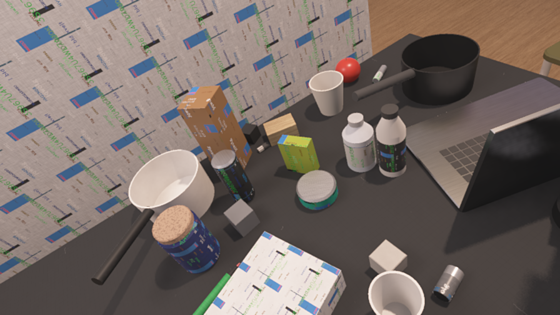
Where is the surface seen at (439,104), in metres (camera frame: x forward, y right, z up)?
(0.780, 0.383, 0.129)

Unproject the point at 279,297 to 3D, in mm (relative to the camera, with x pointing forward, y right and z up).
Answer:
(506, -1, -220)

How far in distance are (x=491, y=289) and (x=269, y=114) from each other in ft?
2.812

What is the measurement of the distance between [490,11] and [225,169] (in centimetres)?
249.4

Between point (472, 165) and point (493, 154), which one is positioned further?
point (472, 165)

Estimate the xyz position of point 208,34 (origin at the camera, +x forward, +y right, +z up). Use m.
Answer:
(0.921, -0.204, 0.351)

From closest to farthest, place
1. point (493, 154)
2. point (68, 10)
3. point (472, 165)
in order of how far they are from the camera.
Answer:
point (493, 154)
point (472, 165)
point (68, 10)

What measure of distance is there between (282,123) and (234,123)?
0.435 ft

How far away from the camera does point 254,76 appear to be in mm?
1068

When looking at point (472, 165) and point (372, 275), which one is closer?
point (372, 275)

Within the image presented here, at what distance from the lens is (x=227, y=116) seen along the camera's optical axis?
2.425ft

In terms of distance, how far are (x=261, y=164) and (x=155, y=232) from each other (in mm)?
317

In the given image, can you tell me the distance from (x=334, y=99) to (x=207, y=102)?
1.078 feet

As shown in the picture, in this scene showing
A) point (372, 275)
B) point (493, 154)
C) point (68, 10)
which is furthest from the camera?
point (68, 10)

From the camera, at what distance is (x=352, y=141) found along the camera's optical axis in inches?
25.63

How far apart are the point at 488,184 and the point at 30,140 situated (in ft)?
3.381

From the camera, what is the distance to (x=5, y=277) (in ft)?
3.269

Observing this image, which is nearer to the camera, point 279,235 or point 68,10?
point 279,235

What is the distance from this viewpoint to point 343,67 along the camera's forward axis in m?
0.902

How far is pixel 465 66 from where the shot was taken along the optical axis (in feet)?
2.324

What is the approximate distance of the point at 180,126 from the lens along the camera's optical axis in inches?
40.48

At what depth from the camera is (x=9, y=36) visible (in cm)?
70.9

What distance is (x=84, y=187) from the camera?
973 mm
